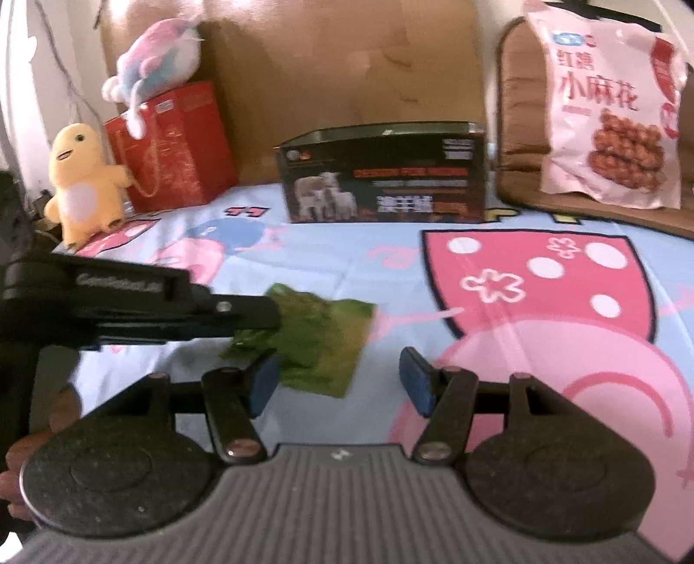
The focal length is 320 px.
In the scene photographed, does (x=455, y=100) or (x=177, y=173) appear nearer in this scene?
(x=455, y=100)

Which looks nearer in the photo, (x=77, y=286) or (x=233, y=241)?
(x=77, y=286)

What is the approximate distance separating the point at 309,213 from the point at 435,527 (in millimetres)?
307

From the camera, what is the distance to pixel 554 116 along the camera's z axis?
0.266 meters

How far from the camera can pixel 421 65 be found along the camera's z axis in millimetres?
346

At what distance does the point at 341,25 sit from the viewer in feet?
1.112

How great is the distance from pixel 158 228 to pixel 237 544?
18.28 inches

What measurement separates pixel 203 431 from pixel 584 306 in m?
0.230

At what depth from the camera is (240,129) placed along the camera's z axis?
1.621 ft

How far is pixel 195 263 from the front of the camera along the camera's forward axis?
0.979 ft

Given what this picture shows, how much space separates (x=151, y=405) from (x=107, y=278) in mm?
52

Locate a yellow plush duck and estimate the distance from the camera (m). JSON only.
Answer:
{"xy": [83, 182], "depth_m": 0.403}

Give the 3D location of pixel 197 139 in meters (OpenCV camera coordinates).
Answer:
(-0.219, -0.214, 0.436)

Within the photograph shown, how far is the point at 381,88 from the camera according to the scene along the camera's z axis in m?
0.388

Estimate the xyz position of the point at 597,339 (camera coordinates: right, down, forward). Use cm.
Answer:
(14.8, 3.6, 13.9)

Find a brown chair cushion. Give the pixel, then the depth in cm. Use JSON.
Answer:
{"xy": [516, 109], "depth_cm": 33.0}

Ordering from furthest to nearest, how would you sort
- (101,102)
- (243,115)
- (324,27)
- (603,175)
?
(101,102), (243,115), (324,27), (603,175)

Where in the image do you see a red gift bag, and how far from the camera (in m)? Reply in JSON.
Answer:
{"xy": [174, 148], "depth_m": 0.425}

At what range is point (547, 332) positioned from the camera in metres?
0.154

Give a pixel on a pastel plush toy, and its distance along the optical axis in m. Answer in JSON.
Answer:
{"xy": [161, 57], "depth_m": 0.334}

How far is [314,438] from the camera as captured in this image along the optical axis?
0.134 metres
